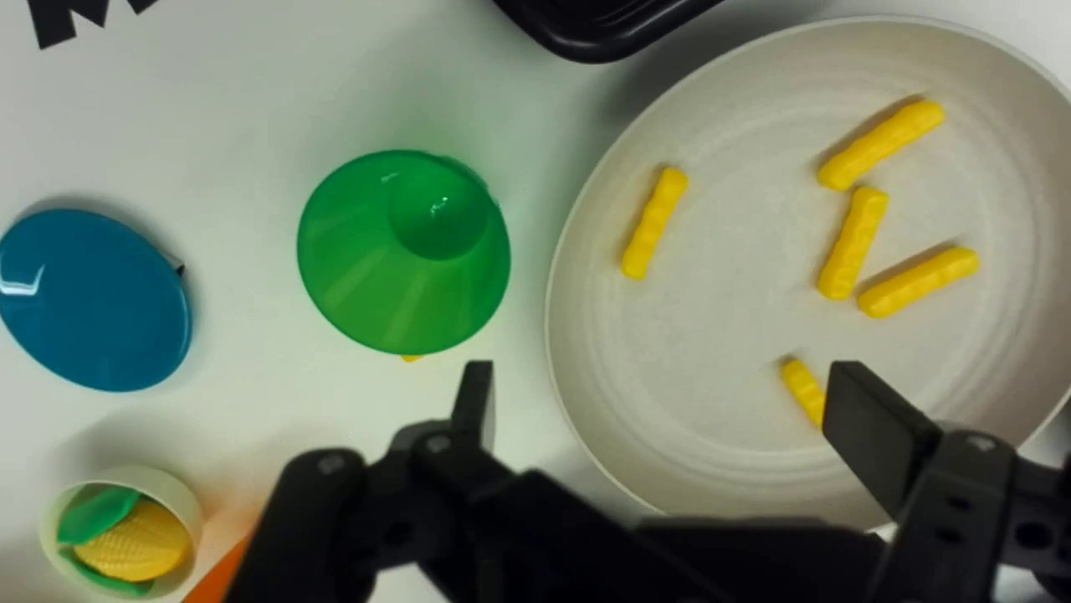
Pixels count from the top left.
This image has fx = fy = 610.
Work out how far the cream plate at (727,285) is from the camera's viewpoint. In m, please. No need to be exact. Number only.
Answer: 0.30
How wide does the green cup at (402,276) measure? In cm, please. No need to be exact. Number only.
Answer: 9
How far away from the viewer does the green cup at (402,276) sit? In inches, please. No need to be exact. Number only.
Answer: 11
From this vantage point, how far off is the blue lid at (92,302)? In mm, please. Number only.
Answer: 306
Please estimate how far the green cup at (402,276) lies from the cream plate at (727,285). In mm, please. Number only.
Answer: 158
